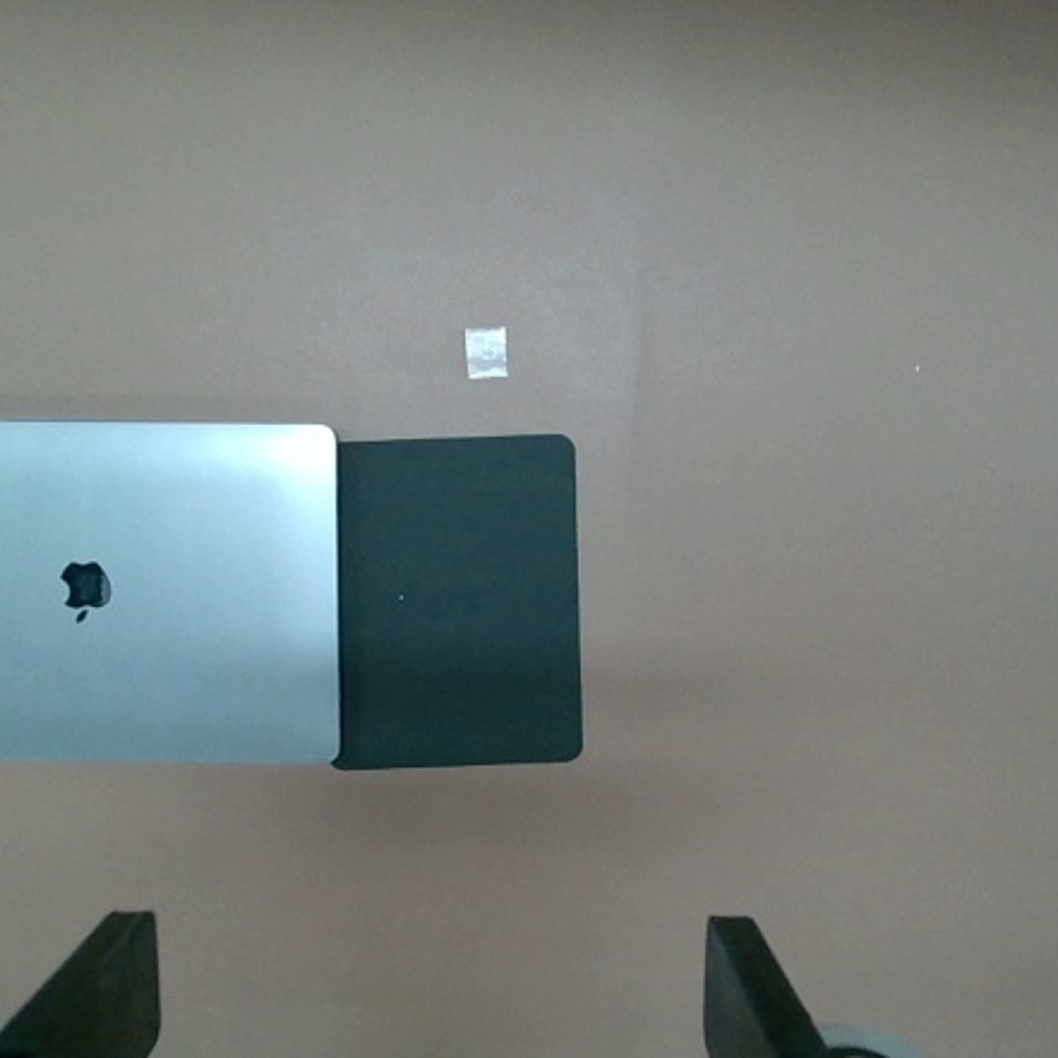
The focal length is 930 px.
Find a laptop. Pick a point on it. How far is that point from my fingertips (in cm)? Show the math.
Where the fingertips would meet: pixel (433, 937), depth ≈ 16.4 cm
Laptop: pixel (70, 588), depth ≈ 56.5 cm
Forward = object depth - fingertip depth = 56.5 - 16.4 = 40.1 cm
Right of the fingertips ≈ -24.6 cm
Down from the fingertips ≈ -6.1 cm
Distance = sqrt(forward^2 + right^2 + down^2) = sqrt(40.1^2 + (-24.6)^2 + (-6.1)^2) = 47.4 cm
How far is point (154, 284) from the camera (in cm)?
55.7
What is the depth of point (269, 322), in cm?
56.1
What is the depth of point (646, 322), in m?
0.563
